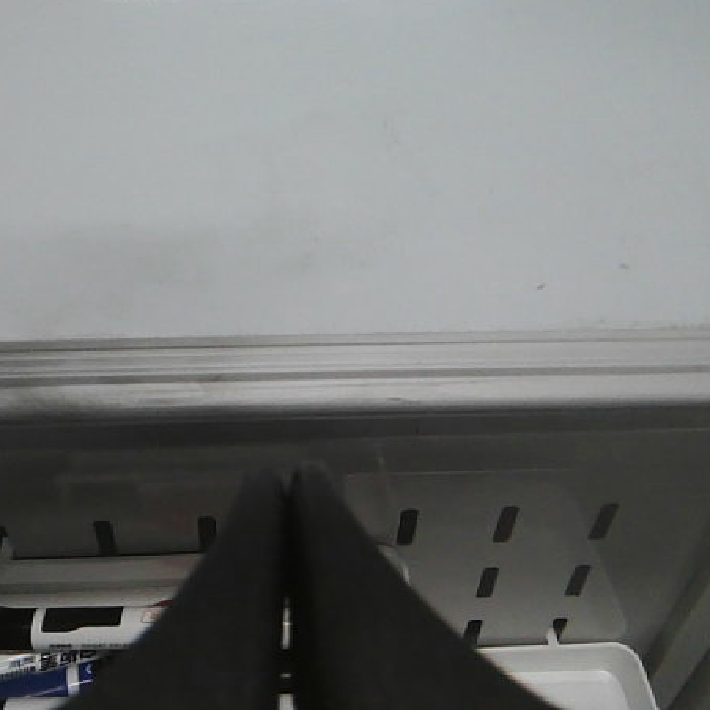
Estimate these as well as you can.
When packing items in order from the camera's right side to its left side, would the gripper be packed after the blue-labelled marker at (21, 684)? no
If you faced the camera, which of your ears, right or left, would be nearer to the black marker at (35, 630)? right
